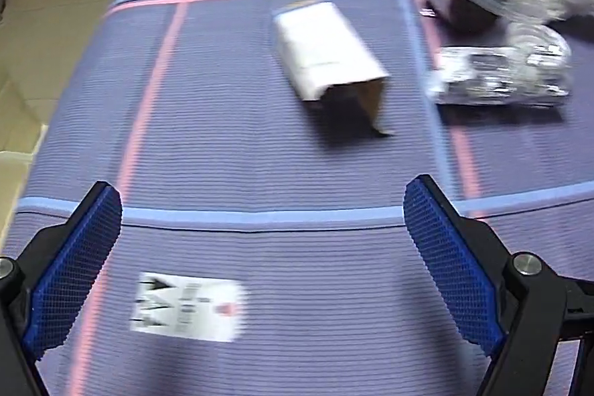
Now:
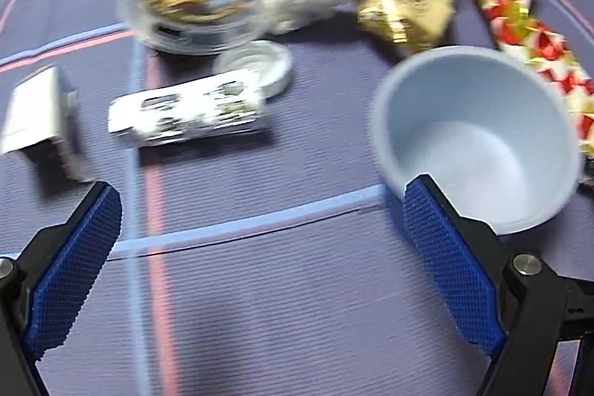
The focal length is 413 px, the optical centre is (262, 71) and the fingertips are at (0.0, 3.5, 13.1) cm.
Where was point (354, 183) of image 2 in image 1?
out of view
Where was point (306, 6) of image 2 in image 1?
[580, 1]
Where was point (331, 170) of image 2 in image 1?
out of view
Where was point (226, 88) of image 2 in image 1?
[544, 60]
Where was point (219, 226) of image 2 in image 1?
[533, 193]
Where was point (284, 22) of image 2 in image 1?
[555, 11]
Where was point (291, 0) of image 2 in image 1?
out of view
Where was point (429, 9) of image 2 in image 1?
out of view
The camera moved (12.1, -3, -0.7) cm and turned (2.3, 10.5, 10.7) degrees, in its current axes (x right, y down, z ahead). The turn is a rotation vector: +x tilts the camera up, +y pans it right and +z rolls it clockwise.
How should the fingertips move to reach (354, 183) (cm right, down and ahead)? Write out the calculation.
Match in image 1: out of view, so can't triangulate
Depth ≈ 18.2 cm
Right of the camera ≈ 4.2 cm
Down from the camera ≈ 5.2 cm
Offset = (right, down, depth) - fingertips = (4.2, 5.2, 18.2) - (0.0, 3.5, 13.1) = (4.2, 1.7, 5.1) cm
Between the fingers? no
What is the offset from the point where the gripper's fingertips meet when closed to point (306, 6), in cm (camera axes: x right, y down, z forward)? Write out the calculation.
Match in image 1: (580, 1)
Lens distortion: too large to triangulate
Depth ≈ 23.5 cm
Right of the camera = (x - centre x) × depth / focal length = (306 - 262) × 23.5 / 413 = 2.5 cm
Down from the camera = (y - centre y) × depth / focal length = (6 - 71) × 23.5 / 413 = -3.7 cm
Offset = (right, down, depth) - fingertips = (2.5, -3.7, 23.5) - (0.0, 3.5, 13.1) = (2.5, -7.2, 10.4) cm
Between the fingers? no
